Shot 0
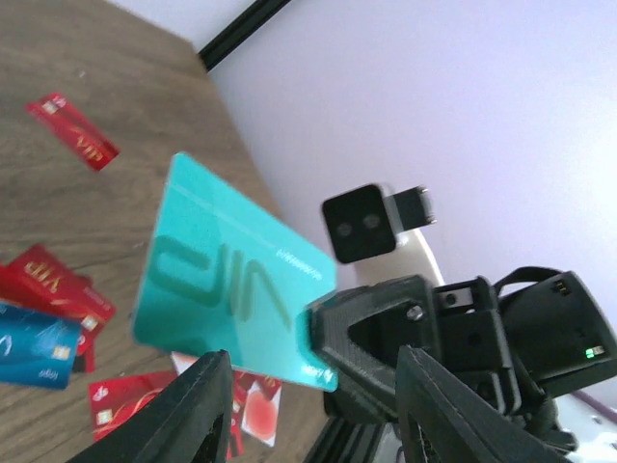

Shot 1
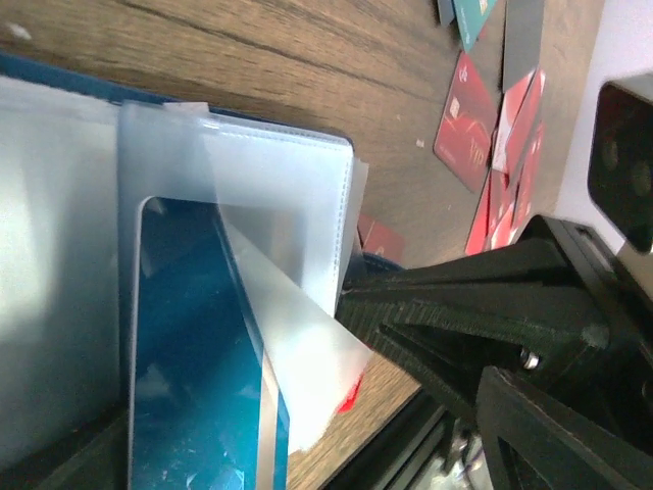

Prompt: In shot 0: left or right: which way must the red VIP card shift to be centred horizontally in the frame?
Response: right

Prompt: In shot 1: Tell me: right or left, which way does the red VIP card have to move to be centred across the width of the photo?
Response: left

